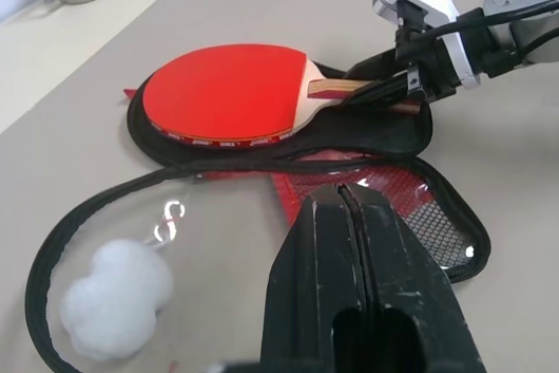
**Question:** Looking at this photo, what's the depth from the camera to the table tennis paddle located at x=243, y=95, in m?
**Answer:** 0.366 m

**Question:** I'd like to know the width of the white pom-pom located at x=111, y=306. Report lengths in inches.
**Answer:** 1.9 in

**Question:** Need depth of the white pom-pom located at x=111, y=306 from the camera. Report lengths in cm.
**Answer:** 22.2 cm

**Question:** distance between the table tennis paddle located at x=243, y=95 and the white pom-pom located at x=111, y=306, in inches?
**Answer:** 8.1 in

